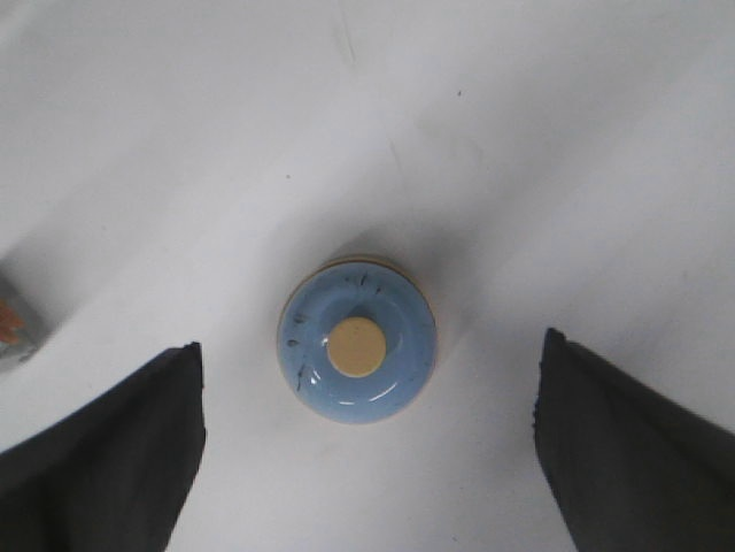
The z-distance from the camera to point column 527, row 179 is 22.6 centimetres.
Between point column 190, row 355 and point column 606, row 128, the lens is nearest to point column 190, row 355.
Point column 137, row 21 appears at a camera distance of 23.1 centimetres.
In this image, the depth of point column 304, row 339 is roughly 19.4 centimetres.
From the viewpoint of this photo, point column 242, row 277 is 22.5 centimetres away.
Along the camera's viewing axis, point column 37, row 27 is 23.1 centimetres out.
